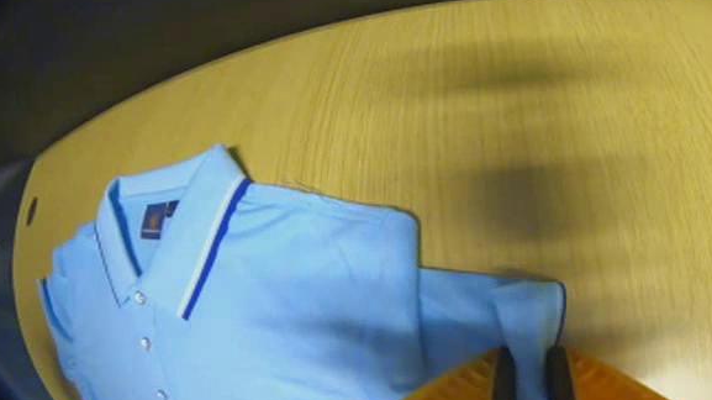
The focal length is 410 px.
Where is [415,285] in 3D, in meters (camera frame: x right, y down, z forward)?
(0.024, 0.042, 0.166)

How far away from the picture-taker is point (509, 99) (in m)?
0.196

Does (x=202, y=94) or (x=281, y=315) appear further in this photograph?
(x=202, y=94)

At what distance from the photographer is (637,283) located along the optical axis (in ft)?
0.424

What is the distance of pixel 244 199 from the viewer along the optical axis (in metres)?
0.230

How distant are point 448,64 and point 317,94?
0.289ft

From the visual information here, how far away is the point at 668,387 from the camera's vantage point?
0.102 m

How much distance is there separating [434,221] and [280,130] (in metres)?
0.129

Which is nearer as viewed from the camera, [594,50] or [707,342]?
[707,342]

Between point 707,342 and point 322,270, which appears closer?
point 707,342

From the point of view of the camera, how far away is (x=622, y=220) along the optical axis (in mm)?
143

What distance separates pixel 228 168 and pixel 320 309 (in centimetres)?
11.0

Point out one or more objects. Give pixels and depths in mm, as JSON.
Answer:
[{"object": "shirt", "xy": [268, 326], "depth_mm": 193}]

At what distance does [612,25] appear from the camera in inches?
7.59

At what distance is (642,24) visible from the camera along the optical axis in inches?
7.26

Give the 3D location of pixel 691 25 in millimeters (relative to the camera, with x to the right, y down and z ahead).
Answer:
(209, -143, 169)

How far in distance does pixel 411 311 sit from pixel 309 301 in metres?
0.054

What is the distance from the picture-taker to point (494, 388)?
0.344ft
